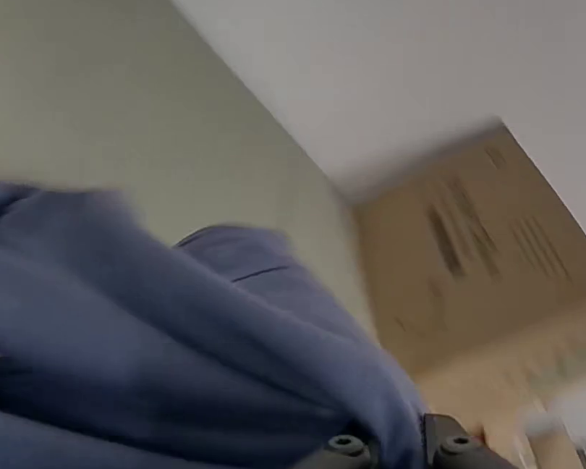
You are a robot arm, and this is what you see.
How far is pixel (223, 171) from where the picture was taken?
=> about 67.3 cm
What's the distance from my viewpoint to pixel (473, 330)?
=> about 71.4 cm
i need the depth for pixel (566, 326)
=> about 65.7 cm
pixel (373, 9) vs pixel (559, 113), which is further away
=> pixel (559, 113)
How far from the camera would you say pixel (518, 305) is?
=> about 67.8 cm
Does pixel (60, 175) fall at a range of less than 26 cm from the camera?
=> no
What's the straight distance from pixel (473, 330) over to pixel (566, 326)?
=> about 19.0 cm
